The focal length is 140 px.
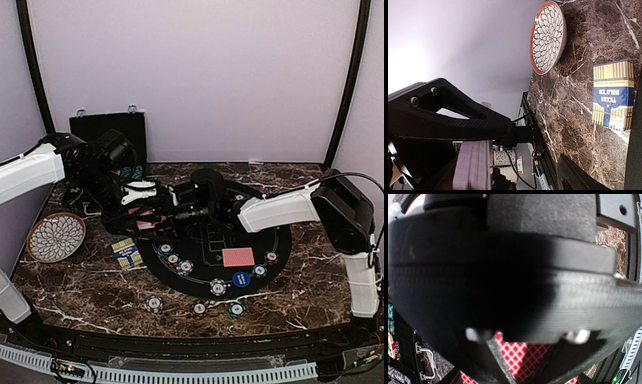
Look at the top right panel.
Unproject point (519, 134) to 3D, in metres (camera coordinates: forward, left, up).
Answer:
(0.444, -0.028, -0.130)

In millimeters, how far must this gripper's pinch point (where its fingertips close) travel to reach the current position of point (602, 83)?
167

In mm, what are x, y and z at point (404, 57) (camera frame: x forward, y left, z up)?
(434, 450, 159)

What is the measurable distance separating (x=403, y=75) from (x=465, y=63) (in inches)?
11.93

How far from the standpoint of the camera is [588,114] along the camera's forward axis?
22.0 centimetres

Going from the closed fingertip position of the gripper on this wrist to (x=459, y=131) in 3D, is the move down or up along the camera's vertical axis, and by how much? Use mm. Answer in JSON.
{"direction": "up", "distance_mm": 32}

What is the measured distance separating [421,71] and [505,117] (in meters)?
0.558

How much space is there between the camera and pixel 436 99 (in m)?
0.095

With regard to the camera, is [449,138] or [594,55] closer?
[449,138]

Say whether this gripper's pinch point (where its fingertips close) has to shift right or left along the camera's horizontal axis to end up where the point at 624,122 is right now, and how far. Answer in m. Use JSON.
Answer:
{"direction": "right", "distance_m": 0.141}

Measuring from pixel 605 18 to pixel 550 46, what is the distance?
0.195 metres

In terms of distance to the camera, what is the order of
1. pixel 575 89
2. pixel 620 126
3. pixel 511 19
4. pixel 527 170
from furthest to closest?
pixel 527 170 > pixel 511 19 > pixel 575 89 > pixel 620 126

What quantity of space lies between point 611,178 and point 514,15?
53.5cm

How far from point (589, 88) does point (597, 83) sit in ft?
0.145

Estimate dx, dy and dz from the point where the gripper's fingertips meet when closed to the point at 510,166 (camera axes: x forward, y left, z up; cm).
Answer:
(61.1, 0.6, -35.8)

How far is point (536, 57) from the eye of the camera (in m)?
0.414

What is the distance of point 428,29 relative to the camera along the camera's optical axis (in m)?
0.405

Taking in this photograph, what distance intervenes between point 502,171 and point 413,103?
75.3cm

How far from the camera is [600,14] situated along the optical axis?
171 mm

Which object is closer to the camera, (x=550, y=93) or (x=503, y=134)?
(x=503, y=134)

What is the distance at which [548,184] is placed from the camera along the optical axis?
0.334 meters

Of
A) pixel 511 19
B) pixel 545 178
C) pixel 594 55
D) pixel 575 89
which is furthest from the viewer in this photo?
pixel 511 19

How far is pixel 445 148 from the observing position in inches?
5.00

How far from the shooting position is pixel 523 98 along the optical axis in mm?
620

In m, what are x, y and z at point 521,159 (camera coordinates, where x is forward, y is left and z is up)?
(0.609, -0.051, -0.311)

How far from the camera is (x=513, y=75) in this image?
570 mm

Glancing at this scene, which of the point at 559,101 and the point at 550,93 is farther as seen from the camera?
the point at 550,93
